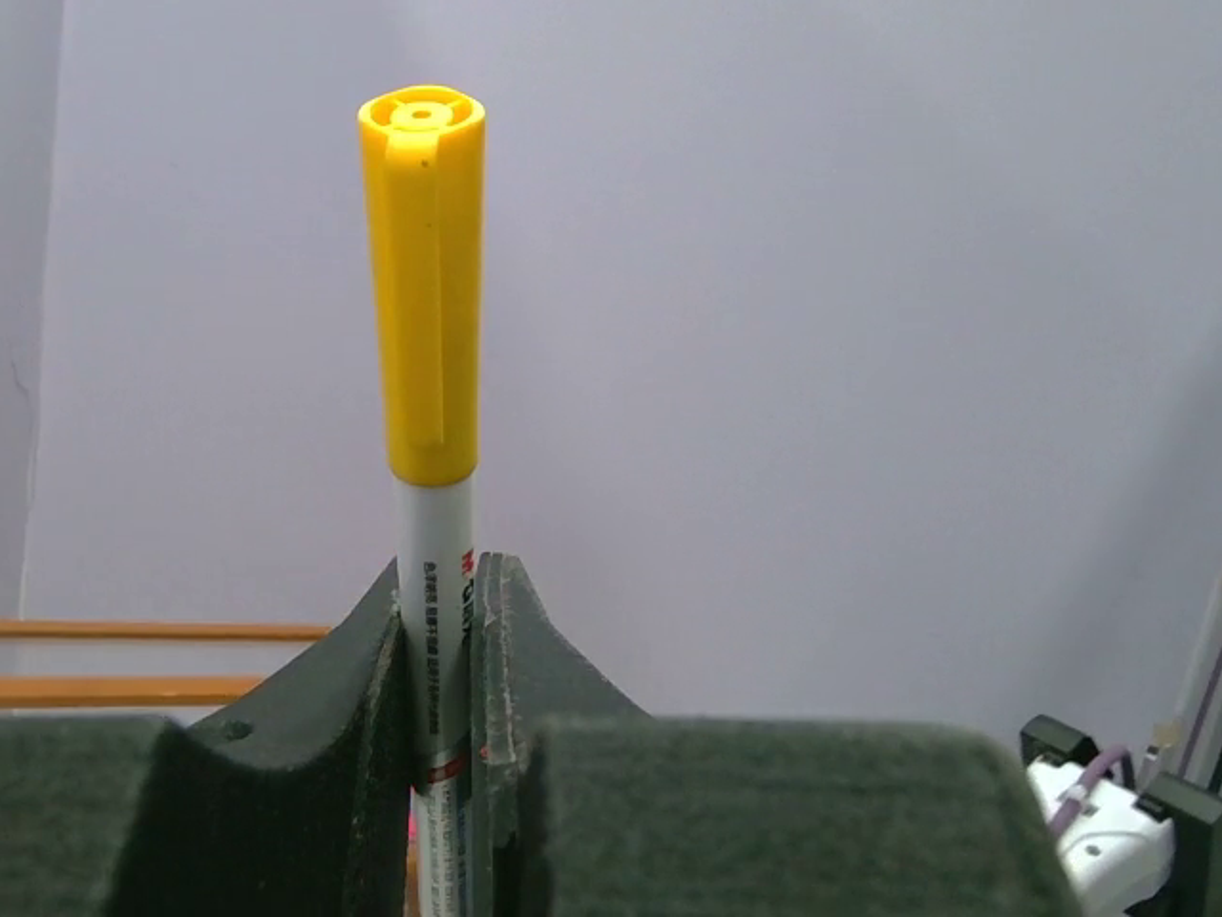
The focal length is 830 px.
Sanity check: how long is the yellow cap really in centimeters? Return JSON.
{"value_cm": 4.3}
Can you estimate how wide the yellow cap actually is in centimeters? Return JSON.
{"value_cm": 1.1}
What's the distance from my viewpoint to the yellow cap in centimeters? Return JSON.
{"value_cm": 7.9}
